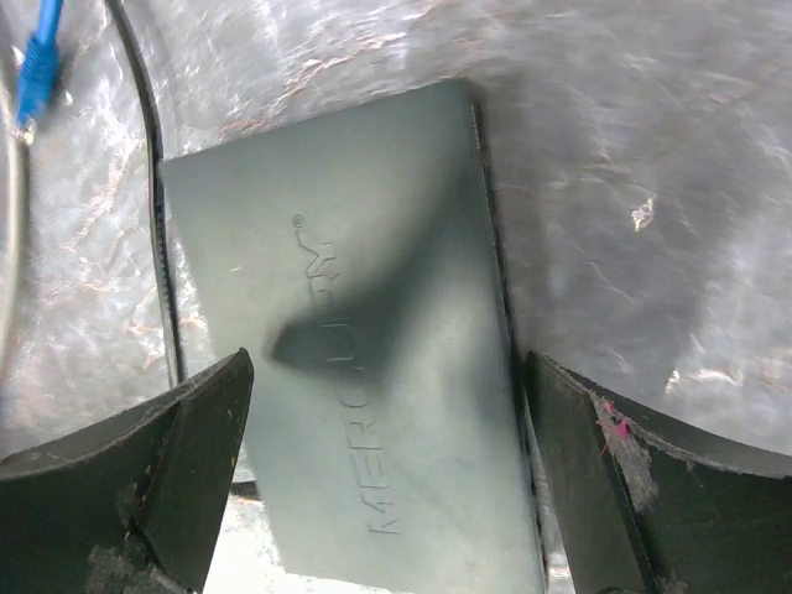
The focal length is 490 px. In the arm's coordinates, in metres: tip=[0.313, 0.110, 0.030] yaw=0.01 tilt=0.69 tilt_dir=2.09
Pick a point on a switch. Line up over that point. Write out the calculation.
Switch: at (358, 359)
Going straight down, the gripper lands at: (387, 366)
Gap right in the picture ≈ -0.009 m
Gap up in the picture ≈ 0.002 m
Picture right, in the arm's axes = (cos(yaw), sin(yaw)) = (cos(0.01), sin(0.01)) = (1.000, 0.010)
Picture up, in the arm's axes = (-sin(yaw), cos(yaw)) = (-0.010, 1.000)
Move = gap right × picture right + gap up × picture up = -0.009 × (1.000, 0.010) + 0.002 × (-0.010, 1.000) = (-0.009, 0.002) m
Goal = tip + move = (0.313, 0.110) + (-0.009, 0.002) = (0.304, 0.112) m
Distance to move = √((-0.009)² + 0.002²) = 0.009 m
Lined up already (within 0.02 m)? 0.009 < 0.02, so yes
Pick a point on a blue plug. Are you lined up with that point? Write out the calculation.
Blue plug: at (36, 77)
Going straight down, the gripper lands at: (387, 366)
Gap right in the picture ≈ -0.141 m
Gap up in the picture ≈ 0.091 m
Picture right, in the arm's axes = (cos(yaw), sin(yaw)) = (cos(0.01), sin(0.01)) = (1.000, 0.010)
Picture up, in the arm's axes = (-sin(yaw), cos(yaw)) = (-0.010, 1.000)
Move = gap right × picture right + gap up × picture up = -0.141 × (1.000, 0.010) + 0.091 × (-0.010, 1.000) = (-0.142, 0.090) m
Goal = tip + move = (0.313, 0.110) + (-0.142, 0.090) = (0.171, 0.200) m
Distance to move = √((-0.142)² + 0.090²) = 0.168 m
Lined up (within 0.02 m)? 0.168 ≥ 0.02, so no
